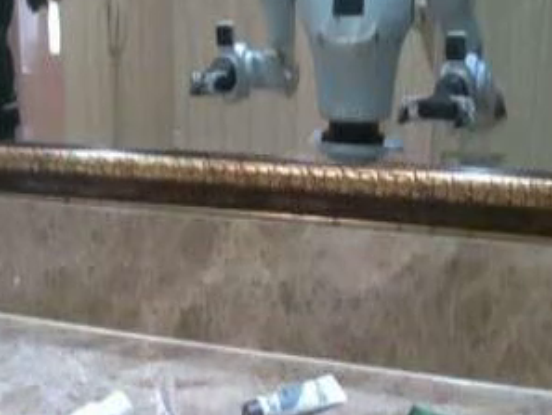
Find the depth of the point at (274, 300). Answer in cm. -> 71.7 centimetres
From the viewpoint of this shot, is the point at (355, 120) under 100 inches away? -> yep
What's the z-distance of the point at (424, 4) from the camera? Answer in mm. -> 1498 millimetres
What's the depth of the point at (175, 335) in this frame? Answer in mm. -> 757 millimetres
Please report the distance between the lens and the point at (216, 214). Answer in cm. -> 72.4 centimetres
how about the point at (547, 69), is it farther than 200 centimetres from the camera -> yep
